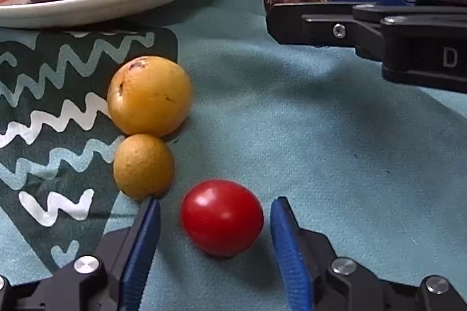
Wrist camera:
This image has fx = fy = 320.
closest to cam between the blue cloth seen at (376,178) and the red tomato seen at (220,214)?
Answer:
the red tomato
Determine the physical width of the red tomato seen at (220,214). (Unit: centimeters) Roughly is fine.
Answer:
about 3 cm
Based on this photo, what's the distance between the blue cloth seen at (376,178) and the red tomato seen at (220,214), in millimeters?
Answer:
about 90 mm
